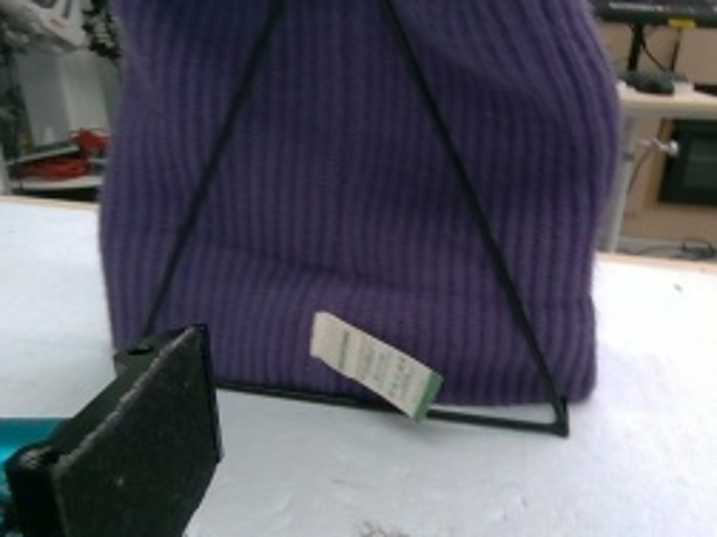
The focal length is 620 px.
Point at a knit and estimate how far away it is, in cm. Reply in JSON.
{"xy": [359, 163], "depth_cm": 22.9}
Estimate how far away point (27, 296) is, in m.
0.347
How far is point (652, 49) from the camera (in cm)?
224.5
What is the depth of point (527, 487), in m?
0.220
